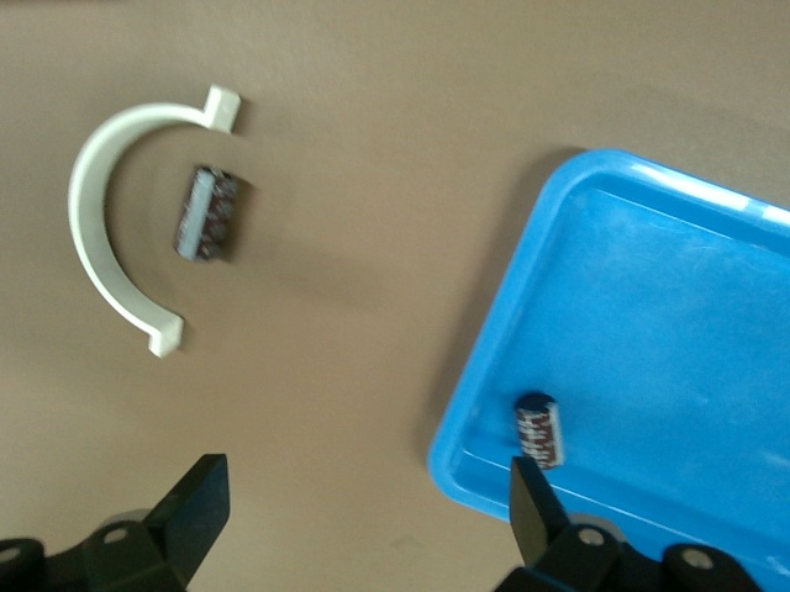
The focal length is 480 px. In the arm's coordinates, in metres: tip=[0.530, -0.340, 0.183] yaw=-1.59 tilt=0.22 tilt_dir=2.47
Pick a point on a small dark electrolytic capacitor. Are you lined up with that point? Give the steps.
Small dark electrolytic capacitor: pixel (538, 429)
Spot straight below the gripper: (419, 318)
Offset right in the image ≈ 0.082 m
Offset up in the image ≈ -0.068 m
Image right, in the arm's axes = (cos(yaw), sin(yaw)) = (cos(-1.59), sin(-1.59)) = (-0.019, -1.000)
Image up, in the arm's axes = (-sin(yaw), cos(yaw)) = (1.000, -0.019)
Move = offset right × image right + offset up × image up = 0.082 × (-0.019, -1.000) + (-0.068) × (1.000, -0.019) = (-0.070, -0.081) m
Goal = tip + move = (0.530, -0.340) + (-0.070, -0.081) = (0.460, -0.421) m
Distance to move = √((-0.070)² + (-0.081)²) = 0.107 m
Lined up (within 0.02 m)? 0.107 ≥ 0.02, so no
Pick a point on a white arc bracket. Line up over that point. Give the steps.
White arc bracket: pixel (99, 247)
Spot straight below the gripper: (419, 318)
Offset right in the image ≈ -0.239 m
Offset up in the image ≈ 0.054 m
Image right, in the arm's axes = (cos(yaw), sin(yaw)) = (cos(-1.59), sin(-1.59)) = (-0.019, -1.000)
Image up, in the arm's axes = (-sin(yaw), cos(yaw)) = (1.000, -0.019)
Move = offset right × image right + offset up × image up = -0.239 × (-0.019, -1.000) + 0.054 × (1.000, -0.019) = (0.059, 0.238) m
Goal = tip + move = (0.530, -0.340) + (0.059, 0.238) = (0.589, -0.102) m
Distance to move = √(0.059² + 0.238²) = 0.245 m
Lined up already (within 0.02 m)? 0.245 ≥ 0.02, so no
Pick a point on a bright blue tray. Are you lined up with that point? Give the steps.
Bright blue tray: pixel (642, 310)
Spot straight below the gripper: (419, 318)
Offset right in the image ≈ 0.151 m
Offset up in the image ≈ 0.009 m
Image right, in the arm's axes = (cos(yaw), sin(yaw)) = (cos(-1.59), sin(-1.59)) = (-0.019, -1.000)
Image up, in the arm's axes = (-sin(yaw), cos(yaw)) = (1.000, -0.019)
Move = offset right × image right + offset up × image up = 0.151 × (-0.019, -1.000) + 0.009 × (1.000, -0.019) = (0.006, -0.151) m
Goal = tip + move = (0.530, -0.340) + (0.006, -0.151) = (0.536, -0.491) m
Distance to move = √(0.006² + (-0.151)²) = 0.151 m
Lined up (within 0.02 m)? 0.151 ≥ 0.02, so no
